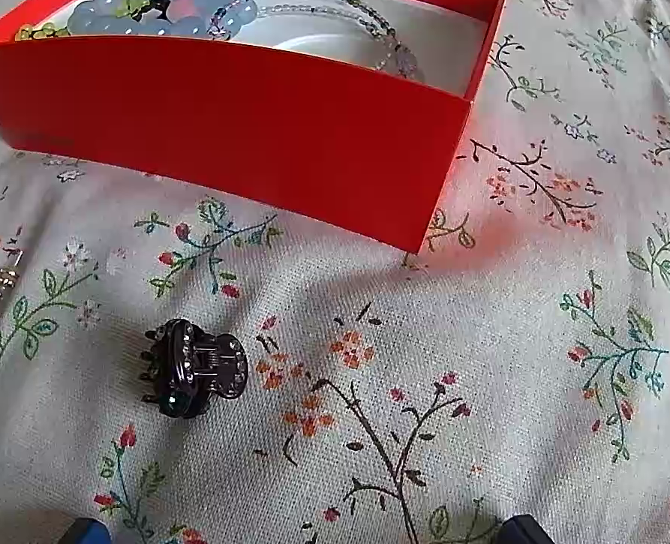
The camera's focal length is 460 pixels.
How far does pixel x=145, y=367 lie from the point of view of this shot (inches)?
Approximately 4.3 inches
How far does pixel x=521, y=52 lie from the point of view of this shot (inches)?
Approximately 8.3 inches
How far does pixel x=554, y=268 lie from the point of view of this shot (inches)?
Approximately 5.2 inches
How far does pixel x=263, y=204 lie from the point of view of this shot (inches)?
Approximately 5.6 inches
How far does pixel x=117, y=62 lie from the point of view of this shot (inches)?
Approximately 4.4 inches
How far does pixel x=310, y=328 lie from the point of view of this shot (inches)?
Approximately 4.6 inches
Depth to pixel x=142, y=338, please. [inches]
Approximately 4.5 inches
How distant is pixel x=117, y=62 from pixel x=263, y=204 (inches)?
Approximately 2.5 inches
